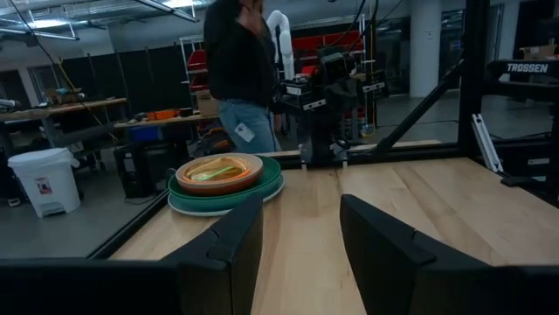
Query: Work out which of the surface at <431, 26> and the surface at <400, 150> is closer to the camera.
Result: The surface at <400, 150>
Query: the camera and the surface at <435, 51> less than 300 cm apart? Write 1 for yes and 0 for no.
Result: 0
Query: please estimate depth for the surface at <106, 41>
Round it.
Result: 513 cm
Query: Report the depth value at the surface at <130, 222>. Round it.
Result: 54 cm
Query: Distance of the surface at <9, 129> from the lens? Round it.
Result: 345 cm
